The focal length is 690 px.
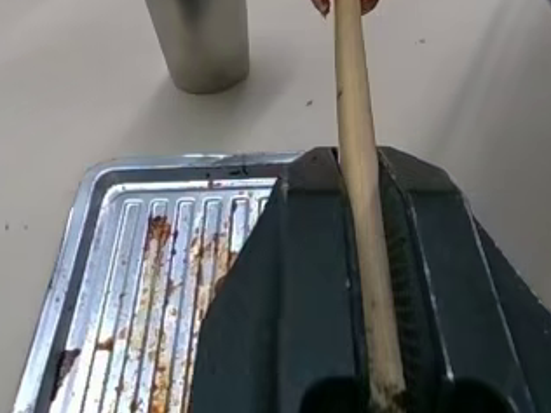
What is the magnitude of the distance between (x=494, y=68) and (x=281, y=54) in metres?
0.12

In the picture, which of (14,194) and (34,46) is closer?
(14,194)

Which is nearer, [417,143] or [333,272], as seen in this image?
[333,272]

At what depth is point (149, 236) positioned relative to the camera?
30.9cm

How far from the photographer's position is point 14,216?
1.103 ft

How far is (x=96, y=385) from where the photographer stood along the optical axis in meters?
0.26

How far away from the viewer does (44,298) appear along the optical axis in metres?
0.30

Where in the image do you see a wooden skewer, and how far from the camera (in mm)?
(358,159), 87 mm

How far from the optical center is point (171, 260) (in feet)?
0.98

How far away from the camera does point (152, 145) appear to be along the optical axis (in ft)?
1.18

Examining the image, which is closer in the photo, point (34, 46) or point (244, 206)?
point (244, 206)

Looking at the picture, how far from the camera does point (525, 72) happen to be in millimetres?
369

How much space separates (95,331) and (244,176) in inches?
3.77

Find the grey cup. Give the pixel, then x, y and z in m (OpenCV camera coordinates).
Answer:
(192, 2), at (-0.041, -0.100, 0.331)

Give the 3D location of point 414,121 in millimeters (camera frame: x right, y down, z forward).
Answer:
(71, -44, 351)

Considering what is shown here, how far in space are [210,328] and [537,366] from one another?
1.17 inches

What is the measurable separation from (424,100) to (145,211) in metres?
0.16

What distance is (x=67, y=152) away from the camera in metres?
0.36

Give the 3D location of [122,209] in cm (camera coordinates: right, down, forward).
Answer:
(-7.0, 0.1, 32.0)
